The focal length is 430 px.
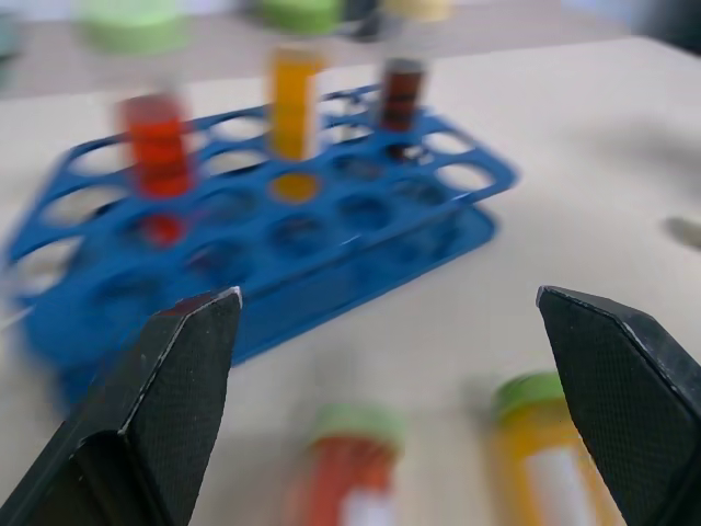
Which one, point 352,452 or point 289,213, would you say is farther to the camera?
point 289,213

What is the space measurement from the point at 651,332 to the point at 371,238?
0.427 ft

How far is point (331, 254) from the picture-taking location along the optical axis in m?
0.180

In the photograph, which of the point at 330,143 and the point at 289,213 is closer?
the point at 289,213

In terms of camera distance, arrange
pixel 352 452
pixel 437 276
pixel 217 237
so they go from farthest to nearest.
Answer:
1. pixel 437 276
2. pixel 217 237
3. pixel 352 452

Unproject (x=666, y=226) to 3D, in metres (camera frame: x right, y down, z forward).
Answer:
(0.209, -0.026, 0.284)

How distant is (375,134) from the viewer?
256 millimetres

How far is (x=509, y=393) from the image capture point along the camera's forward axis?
16.4 centimetres

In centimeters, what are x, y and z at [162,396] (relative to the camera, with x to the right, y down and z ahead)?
(-2.8, 1.9, 6.4)

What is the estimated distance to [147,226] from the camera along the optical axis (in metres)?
0.182

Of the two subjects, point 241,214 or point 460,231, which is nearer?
point 241,214

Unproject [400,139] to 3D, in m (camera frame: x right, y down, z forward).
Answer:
(0.029, -0.074, 0.254)

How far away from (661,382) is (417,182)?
0.181m

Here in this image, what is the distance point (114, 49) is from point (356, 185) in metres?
0.115

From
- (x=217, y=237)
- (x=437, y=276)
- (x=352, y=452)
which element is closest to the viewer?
(x=352, y=452)

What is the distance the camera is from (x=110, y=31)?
145 millimetres

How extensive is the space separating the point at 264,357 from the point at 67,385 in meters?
0.076

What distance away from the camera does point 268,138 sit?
0.230 meters

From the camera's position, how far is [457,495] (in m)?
0.153

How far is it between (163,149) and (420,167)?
12.9 centimetres

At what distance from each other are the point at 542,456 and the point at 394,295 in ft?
0.329

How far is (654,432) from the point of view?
2.51 inches

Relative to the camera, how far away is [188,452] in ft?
0.235
